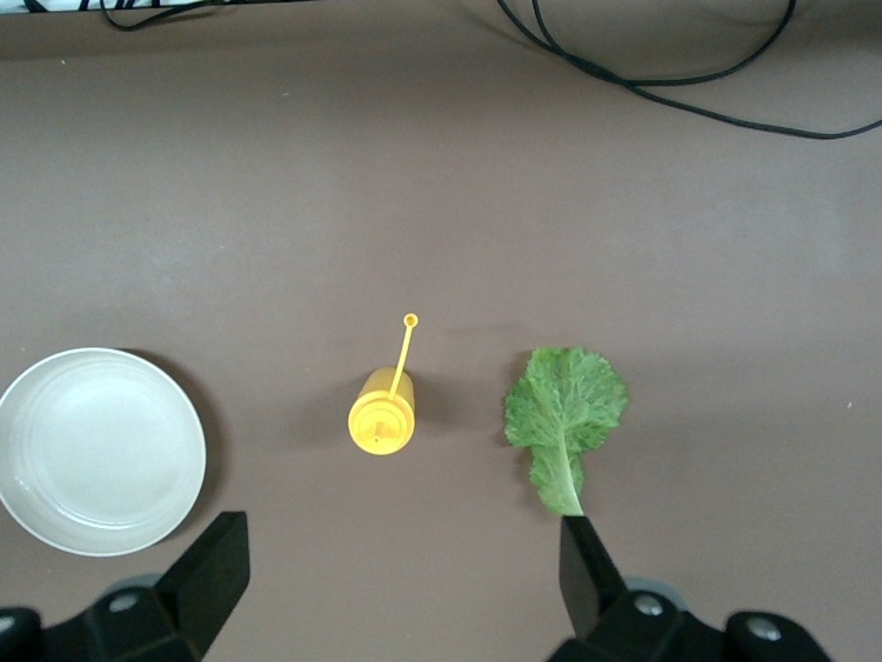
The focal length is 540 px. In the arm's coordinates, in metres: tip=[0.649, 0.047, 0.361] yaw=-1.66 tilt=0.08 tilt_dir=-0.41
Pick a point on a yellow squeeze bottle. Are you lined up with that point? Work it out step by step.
Yellow squeeze bottle: at (381, 414)
Going straight down, the gripper lands at: (421, 380)
Error right in the image ≈ -0.027 m
Error up in the image ≈ -0.003 m
Image right, in the arm's axes = (cos(yaw), sin(yaw)) = (cos(-1.66), sin(-1.66)) = (-0.089, -0.996)
Image up, in the arm's axes = (-sin(yaw), cos(yaw)) = (0.996, -0.089)
Move = error right * image right + error up * image up = -0.027 * (-0.089, -0.996) + (-0.003) * (0.996, -0.089) = (-0.001, 0.027) m
Goal = tip + move = (0.649, 0.047) + (-0.001, 0.027) = (0.648, 0.074) m
Distance to move = sqrt((-0.001)^2 + 0.027^2) = 0.027 m
Lined up (within 0.02 m)? 0.027 >= 0.02, so no
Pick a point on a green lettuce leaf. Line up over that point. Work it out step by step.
Green lettuce leaf: at (568, 400)
Going straight down, the gripper lands at: (421, 380)
Error right in the image ≈ 0.141 m
Error up in the image ≈ -0.019 m
Image right, in the arm's axes = (cos(yaw), sin(yaw)) = (cos(-1.66), sin(-1.66)) = (-0.089, -0.996)
Image up, in the arm's axes = (-sin(yaw), cos(yaw)) = (0.996, -0.089)
Move = error right * image right + error up * image up = 0.141 * (-0.089, -0.996) + (-0.019) * (0.996, -0.089) = (-0.031, -0.139) m
Goal = tip + move = (0.649, 0.047) + (-0.031, -0.139) = (0.618, -0.092) m
Distance to move = sqrt((-0.031)^2 + (-0.139)^2) = 0.142 m
Lined up already (within 0.02 m)? 0.142 >= 0.02, so no
